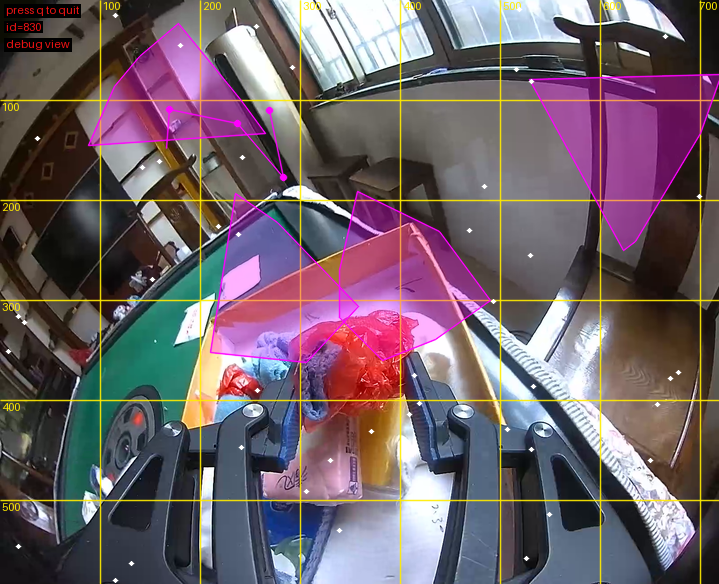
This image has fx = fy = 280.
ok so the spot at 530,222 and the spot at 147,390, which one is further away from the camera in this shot the spot at 530,222
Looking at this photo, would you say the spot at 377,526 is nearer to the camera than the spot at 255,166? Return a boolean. true
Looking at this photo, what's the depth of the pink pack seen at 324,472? 0.112 metres
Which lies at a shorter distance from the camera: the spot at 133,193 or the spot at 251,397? the spot at 251,397
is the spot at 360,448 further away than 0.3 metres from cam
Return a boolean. false
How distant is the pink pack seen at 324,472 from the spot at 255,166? 2.434 metres
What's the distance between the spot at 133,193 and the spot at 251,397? 2.614 metres
